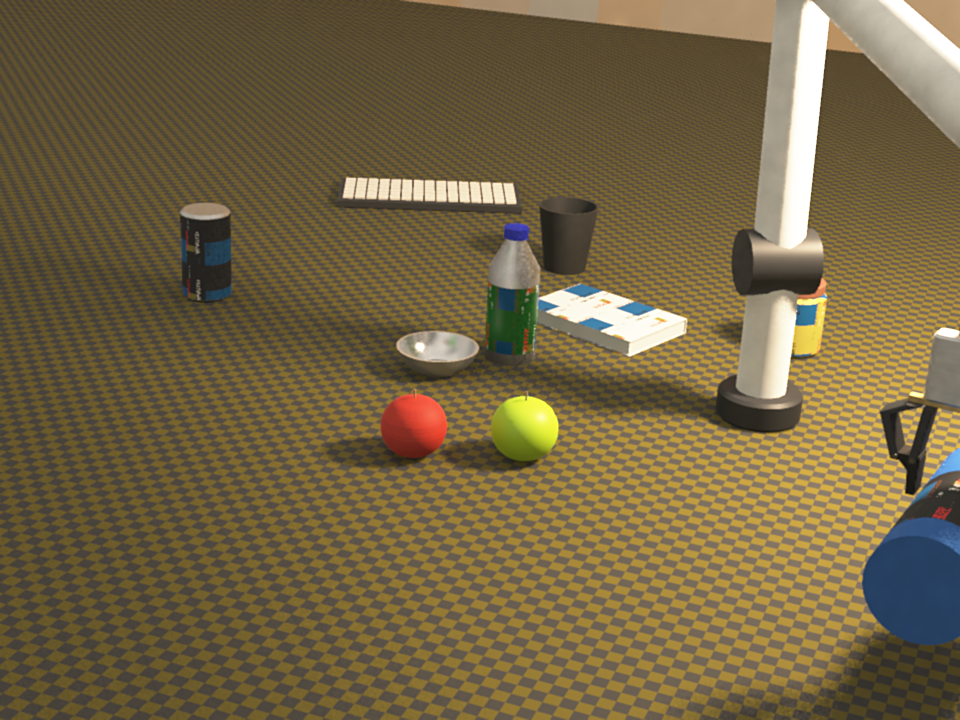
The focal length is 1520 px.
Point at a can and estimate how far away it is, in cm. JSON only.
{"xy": [206, 252], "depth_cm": 201.2}
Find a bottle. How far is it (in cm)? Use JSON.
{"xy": [512, 300], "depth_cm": 185.4}
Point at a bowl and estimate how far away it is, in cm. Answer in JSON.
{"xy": [437, 352], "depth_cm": 189.2}
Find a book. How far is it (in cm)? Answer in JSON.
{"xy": [608, 319], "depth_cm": 199.6}
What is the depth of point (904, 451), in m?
1.282
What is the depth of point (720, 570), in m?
1.445
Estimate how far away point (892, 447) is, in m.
1.278
